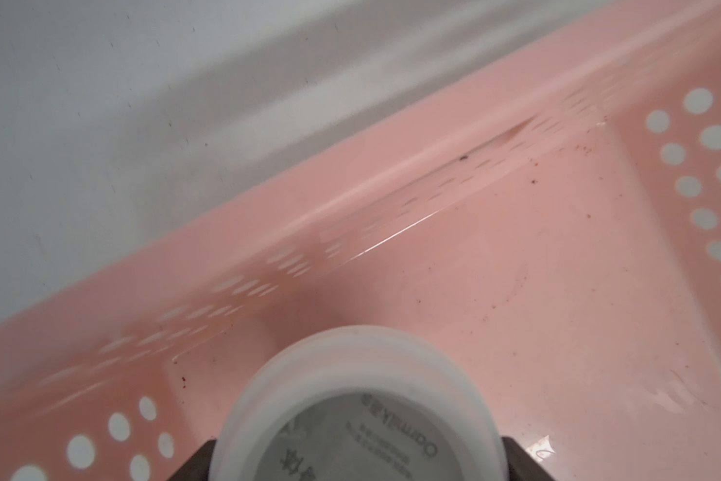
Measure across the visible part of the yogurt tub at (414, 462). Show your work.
Actual size ≈ 6.8 cm
Edges: (222, 428), (496, 428)
Size in the image = 496 - 222 = 274 px
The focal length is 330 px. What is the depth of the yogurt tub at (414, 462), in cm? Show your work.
Depth = focal length · actual size / size in the image = 330 · 6.8 / 274 = 8.2 cm
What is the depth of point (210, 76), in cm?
15.6
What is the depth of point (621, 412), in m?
0.153
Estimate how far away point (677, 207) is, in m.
0.153
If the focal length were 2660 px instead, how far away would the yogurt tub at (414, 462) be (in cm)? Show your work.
Depth = focal length · actual size / size in the image = 2660 · 6.8 / 274 = 66.0 cm
